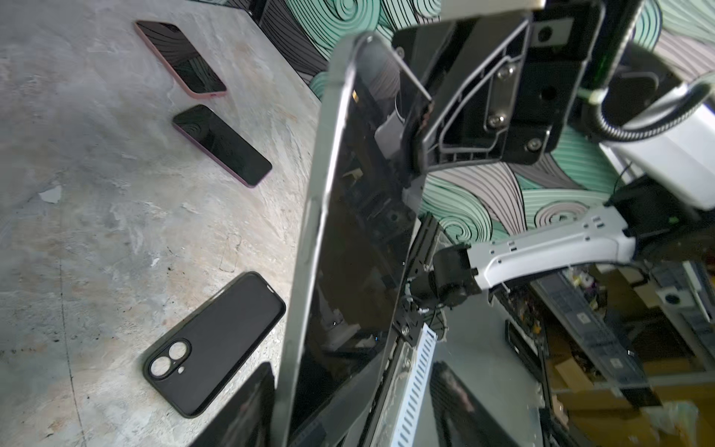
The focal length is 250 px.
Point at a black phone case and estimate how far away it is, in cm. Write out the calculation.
Pixel: (224, 332)
Edge pixels: (193, 316), (241, 366)
Apparent span = √((241 - 193)² + (366 - 316)²) = 69 px
Real span ≈ 7.6 cm
Distance from the camera = focal length × real span / apparent span = 250 × 7.6 / 69 = 27.5 cm
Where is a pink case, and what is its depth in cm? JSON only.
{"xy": [192, 94], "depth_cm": 42.0}
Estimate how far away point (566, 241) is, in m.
0.347
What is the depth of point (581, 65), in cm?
12.2
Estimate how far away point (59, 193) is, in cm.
26.4
